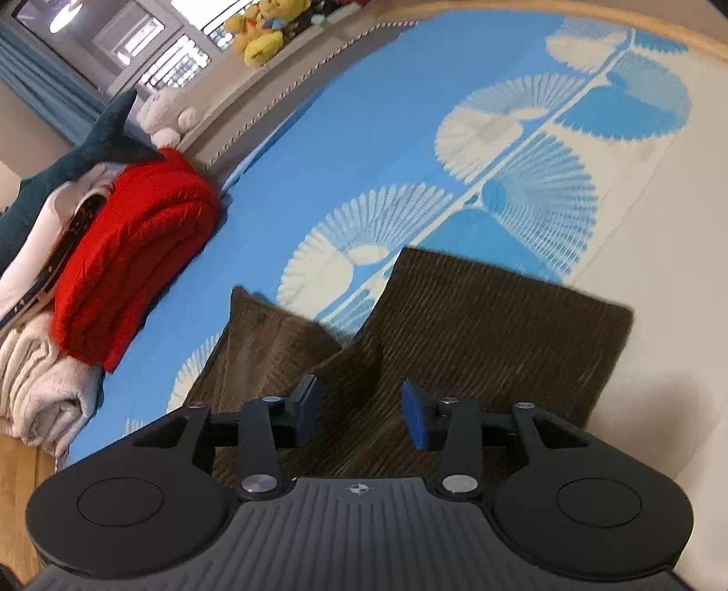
Estimate how far from the lens the spot at pixel (193,288) is. (Unit: millimetres) 647 mm.
Estimate the camera's range to the spot at pixel (302,252). (Unit: millimetres) 484 mm.
Depth check: is the spot at pixel (370,213) in front of the spot at pixel (264,456) from the camera's point of view? Return a boolean. False
Which one is more distant from the lens: the spot at pixel (472,227) or the spot at pixel (554,207)? The spot at pixel (472,227).
Report the depth value at the spot at pixel (447,293). (Unit: millimetres) 314 mm.
